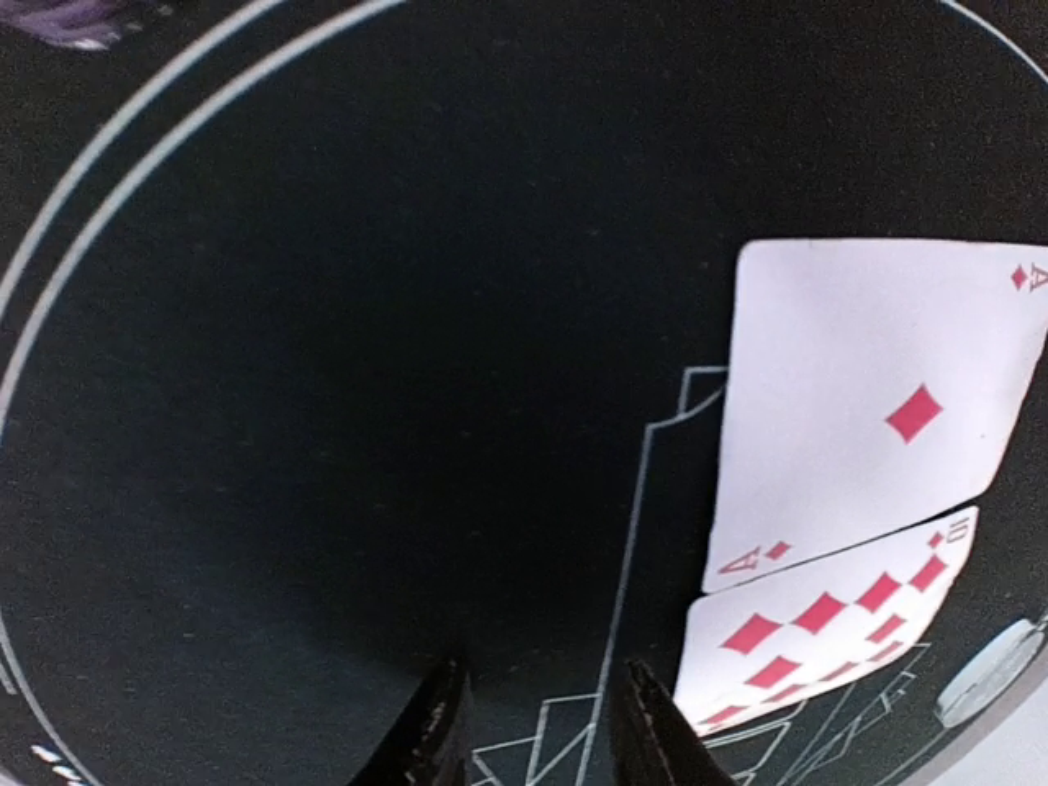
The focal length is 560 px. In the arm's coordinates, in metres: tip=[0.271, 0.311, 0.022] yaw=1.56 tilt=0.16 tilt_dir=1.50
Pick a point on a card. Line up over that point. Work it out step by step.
Card: pixel (788, 637)
Where the gripper would land: (536, 668)
Error right in the image ≈ 0.056 m
Error up in the image ≈ -0.006 m, ignoring height (the point only appears above the landing spot because of the viewpoint)
Image right, in the arm's axes = (cos(yaw), sin(yaw)) = (cos(1.56), sin(1.56)) = (0.011, 1.000)
Image up, in the arm's axes = (-sin(yaw), cos(yaw)) = (-1.000, 0.011)
Move = error right × image right + error up × image up = 0.056 × (0.011, 1.000) + (-0.006) × (-1.000, 0.011) = (0.007, 0.056) m
New position = tip + move = (0.271, 0.311) + (0.007, 0.056) = (0.278, 0.367) m
Distance to move = √(0.007² + 0.056²) = 0.056 m
Lined up to begin with (within 0.02 m)? 0.056 ≥ 0.02, so no
